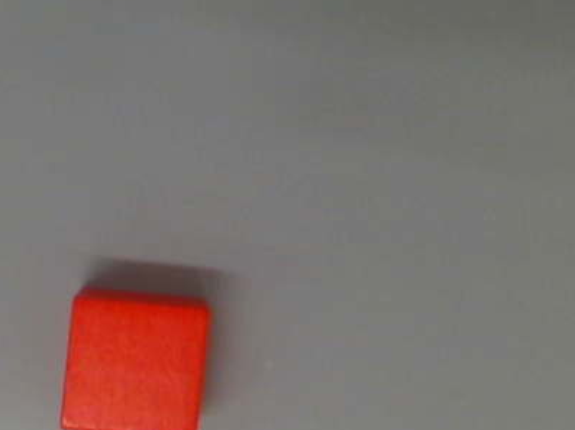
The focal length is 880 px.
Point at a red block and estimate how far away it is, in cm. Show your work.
Pixel: (136, 348)
Opposite edges: (66, 357), (203, 371)
Size in the image = sqrt((203 - 66)^2 + (371 - 357)^2) = 138 px
True size ≈ 4.4 cm
Distance = focal length * true size / size in the image = 880 * 4.4 / 138 = 28.1 cm
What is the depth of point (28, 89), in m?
0.295
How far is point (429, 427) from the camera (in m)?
0.308
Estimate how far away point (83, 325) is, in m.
0.282
